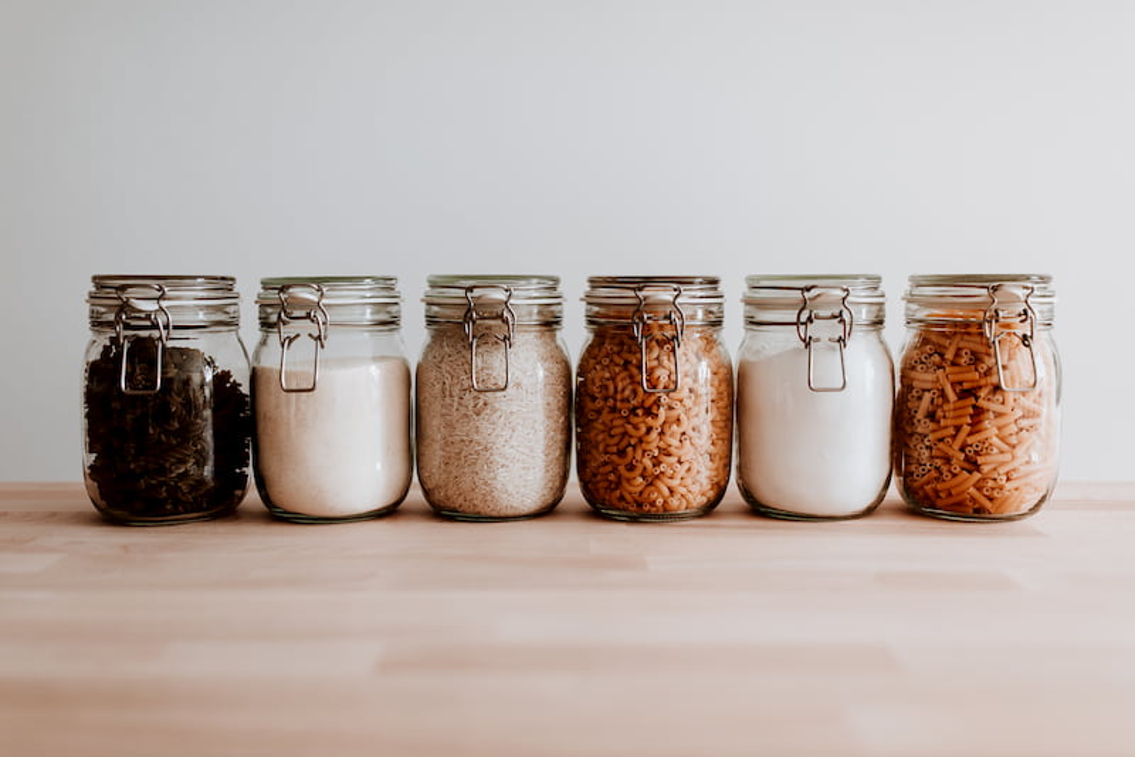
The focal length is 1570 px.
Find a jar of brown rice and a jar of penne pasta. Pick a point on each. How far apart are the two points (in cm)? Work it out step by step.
Jar of brown rice: pixel (493, 398), depth ≈ 106.5 cm
Jar of penne pasta: pixel (978, 396), depth ≈ 106.2 cm
Gap in the image plane ≈ 32.9 cm
Depth gap = 106.5 − 106.2 = 0.3 cm
Distance = √(gap in the image plane² + depth gap²) = √(32.9² + 0.3²) = 32.9 cm
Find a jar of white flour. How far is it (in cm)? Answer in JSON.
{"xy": [813, 395], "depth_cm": 107.0}
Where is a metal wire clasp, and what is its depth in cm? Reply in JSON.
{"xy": [301, 313], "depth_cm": 108.1}
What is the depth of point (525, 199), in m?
1.303
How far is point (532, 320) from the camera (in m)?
1.089
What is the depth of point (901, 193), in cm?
130.3
